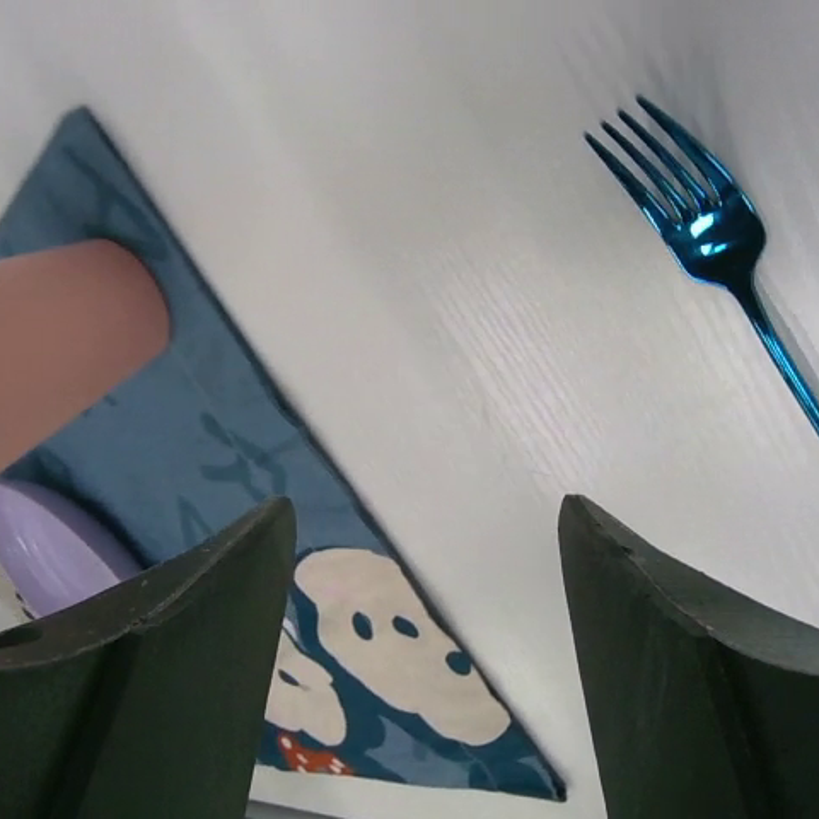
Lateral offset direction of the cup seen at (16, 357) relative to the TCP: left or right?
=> left
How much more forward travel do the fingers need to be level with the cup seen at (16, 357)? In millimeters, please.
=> 96
